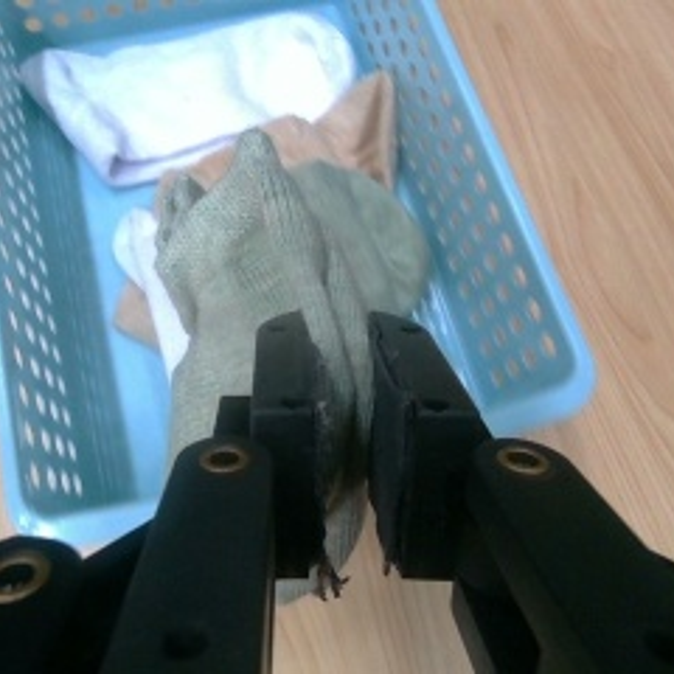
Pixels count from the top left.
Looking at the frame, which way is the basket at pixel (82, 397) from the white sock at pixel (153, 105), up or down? down
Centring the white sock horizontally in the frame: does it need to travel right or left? right
